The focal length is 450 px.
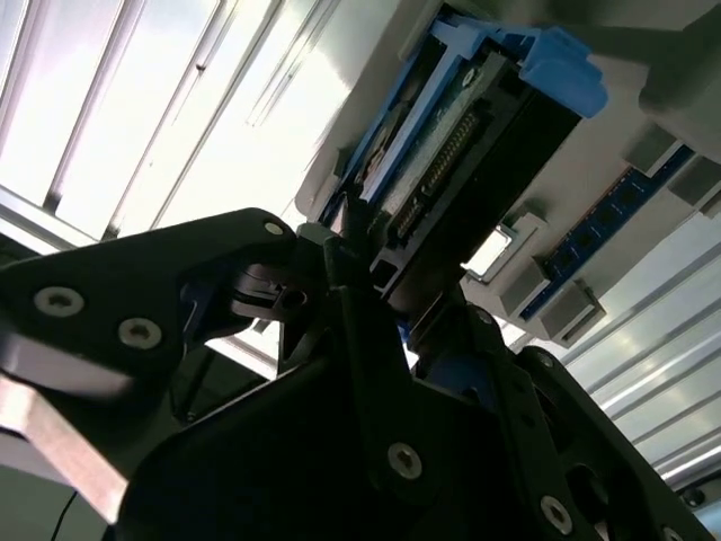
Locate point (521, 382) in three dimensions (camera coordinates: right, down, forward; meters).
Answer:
(0.035, 0.024, 0.095)

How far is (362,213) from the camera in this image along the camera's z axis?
5.85 inches

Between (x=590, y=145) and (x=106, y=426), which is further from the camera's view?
(x=590, y=145)

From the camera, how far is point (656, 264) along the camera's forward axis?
292 millimetres

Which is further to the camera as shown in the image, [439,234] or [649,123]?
[649,123]

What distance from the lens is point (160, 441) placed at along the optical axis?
0.211ft

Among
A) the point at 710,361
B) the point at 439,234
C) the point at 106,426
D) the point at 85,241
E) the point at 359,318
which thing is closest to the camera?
the point at 106,426

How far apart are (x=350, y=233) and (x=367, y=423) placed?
74 millimetres

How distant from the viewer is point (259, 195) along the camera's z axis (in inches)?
11.03

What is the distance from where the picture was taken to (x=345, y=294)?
3.68 inches

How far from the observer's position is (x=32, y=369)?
6.2 centimetres

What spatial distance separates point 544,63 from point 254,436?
90 mm

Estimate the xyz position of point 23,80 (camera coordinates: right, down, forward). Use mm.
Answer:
(-189, -106, 250)

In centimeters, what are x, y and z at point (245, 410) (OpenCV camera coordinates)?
(-1.7, 2.2, 6.8)

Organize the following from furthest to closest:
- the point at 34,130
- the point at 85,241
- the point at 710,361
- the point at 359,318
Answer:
1. the point at 710,361
2. the point at 85,241
3. the point at 34,130
4. the point at 359,318

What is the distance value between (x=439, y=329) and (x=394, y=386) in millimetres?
53

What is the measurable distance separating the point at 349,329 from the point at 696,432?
16.77 inches

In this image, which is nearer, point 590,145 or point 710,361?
point 590,145

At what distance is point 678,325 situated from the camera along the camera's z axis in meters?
0.316

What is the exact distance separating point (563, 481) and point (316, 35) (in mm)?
230

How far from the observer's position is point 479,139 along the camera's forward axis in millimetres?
106

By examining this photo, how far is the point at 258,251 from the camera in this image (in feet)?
0.328

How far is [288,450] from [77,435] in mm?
29
